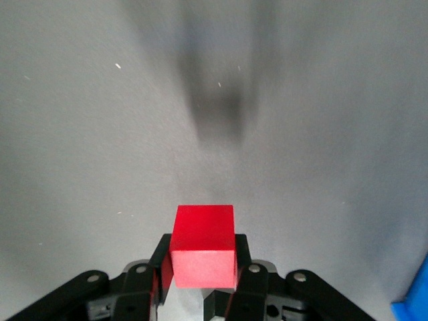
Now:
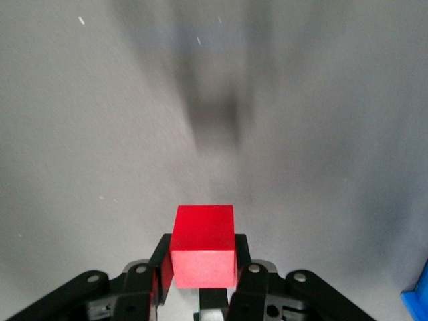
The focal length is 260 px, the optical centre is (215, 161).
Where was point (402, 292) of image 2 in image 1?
[391, 303]
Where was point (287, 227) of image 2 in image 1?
[284, 236]
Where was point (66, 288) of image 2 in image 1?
on the gripper
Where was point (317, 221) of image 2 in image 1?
[313, 232]
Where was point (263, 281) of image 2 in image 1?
on the gripper
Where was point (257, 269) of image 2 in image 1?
on the gripper
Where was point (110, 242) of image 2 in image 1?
[115, 242]
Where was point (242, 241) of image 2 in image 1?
on the gripper
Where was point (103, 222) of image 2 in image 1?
[110, 223]
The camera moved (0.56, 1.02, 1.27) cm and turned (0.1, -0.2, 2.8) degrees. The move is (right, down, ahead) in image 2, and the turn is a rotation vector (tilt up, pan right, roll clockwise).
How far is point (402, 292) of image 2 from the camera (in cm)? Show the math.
Same point in image 1: (391, 303)
Lens distortion: small
Corrected for the turn = (391, 303) rotated by (-0.1, 0.2, -2.8) degrees = (399, 295)
Disparity in x = 399 - 402 = -3 px, too small to triangulate
Depth by eye ≈ 37.3 cm
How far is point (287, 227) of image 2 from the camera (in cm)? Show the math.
Same point in image 1: (284, 236)
Lens distortion: small
Corrected for the turn = (284, 236) rotated by (-0.1, 0.2, -2.8) degrees = (289, 233)
Disparity in y = 233 - 227 = 6 px, too small to triangulate
Depth by eye ≈ 27.4 cm
